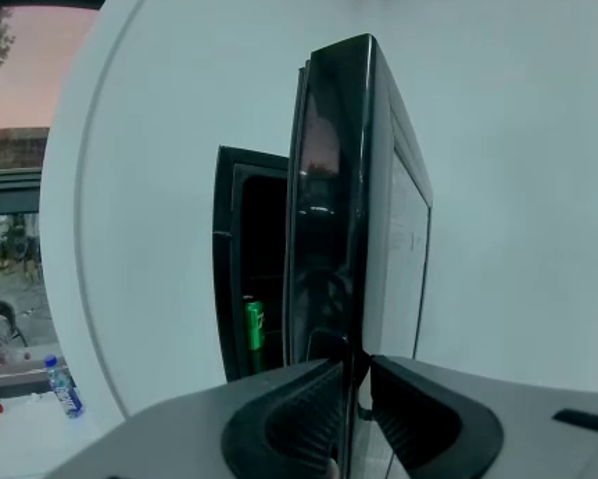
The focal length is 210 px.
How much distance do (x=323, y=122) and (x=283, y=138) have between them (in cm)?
62.4

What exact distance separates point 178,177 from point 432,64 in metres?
1.01

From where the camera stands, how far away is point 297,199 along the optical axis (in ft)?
0.34

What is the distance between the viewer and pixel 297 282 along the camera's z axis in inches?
4.10

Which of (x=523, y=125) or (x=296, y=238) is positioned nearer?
(x=296, y=238)

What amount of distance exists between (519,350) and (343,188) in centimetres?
83.9

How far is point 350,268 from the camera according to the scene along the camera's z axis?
0.09 metres

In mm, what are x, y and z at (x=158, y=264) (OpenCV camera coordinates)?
(-358, 59, 508)

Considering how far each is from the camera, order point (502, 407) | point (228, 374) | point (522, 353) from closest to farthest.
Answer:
point (502, 407) < point (228, 374) < point (522, 353)

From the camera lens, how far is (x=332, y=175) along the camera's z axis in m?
0.10

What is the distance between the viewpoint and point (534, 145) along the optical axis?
374 mm

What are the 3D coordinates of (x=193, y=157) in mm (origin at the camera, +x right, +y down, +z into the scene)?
(-284, -214, 535)

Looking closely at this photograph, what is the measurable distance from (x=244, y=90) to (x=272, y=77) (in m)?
0.12

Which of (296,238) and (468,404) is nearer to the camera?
(468,404)

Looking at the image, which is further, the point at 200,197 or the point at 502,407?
the point at 200,197

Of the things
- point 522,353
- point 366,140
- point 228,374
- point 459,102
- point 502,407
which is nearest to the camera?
point 502,407

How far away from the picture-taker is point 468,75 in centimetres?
51.3

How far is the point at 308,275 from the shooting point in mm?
102

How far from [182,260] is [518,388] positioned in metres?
0.63

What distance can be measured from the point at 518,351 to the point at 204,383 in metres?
1.02

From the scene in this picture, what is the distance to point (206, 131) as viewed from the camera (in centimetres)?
54.4

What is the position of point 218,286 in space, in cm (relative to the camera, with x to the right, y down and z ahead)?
(-10.3, 5.8, 26.4)

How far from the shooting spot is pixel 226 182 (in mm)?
259
